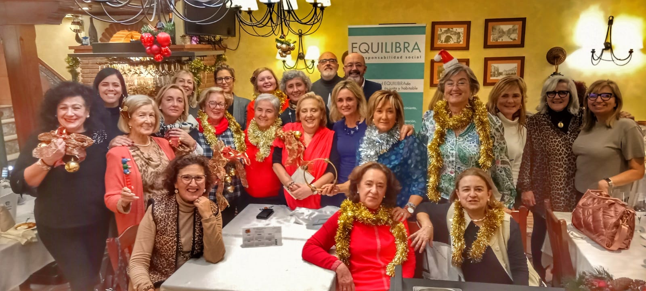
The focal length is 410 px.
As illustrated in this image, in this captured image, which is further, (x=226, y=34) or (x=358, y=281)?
(x=226, y=34)

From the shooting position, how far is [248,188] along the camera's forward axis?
247 cm

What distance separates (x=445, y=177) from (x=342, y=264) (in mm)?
688

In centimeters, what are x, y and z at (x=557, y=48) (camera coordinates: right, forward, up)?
(124, 215, 51)

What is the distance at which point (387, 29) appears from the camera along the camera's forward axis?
7.46 feet

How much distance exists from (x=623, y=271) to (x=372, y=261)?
114 centimetres

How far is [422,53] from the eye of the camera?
2.23m

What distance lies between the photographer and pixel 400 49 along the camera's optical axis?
227cm

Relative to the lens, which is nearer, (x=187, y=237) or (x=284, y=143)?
(x=187, y=237)

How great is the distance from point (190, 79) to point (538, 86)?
1852mm

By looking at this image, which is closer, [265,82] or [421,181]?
[421,181]

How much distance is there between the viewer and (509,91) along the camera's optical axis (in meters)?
2.06

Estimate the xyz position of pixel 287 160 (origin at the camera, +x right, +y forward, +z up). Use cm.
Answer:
(-20, 233, -8)

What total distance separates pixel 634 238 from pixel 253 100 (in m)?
2.16

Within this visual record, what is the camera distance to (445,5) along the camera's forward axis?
2.29 m

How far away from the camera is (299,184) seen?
2318 mm

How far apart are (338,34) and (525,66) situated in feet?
3.43

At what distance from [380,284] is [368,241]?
213 millimetres

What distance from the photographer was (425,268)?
209 centimetres

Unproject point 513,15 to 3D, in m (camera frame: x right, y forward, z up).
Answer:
(1.05, 2.23, 0.72)

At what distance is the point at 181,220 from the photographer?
6.22ft
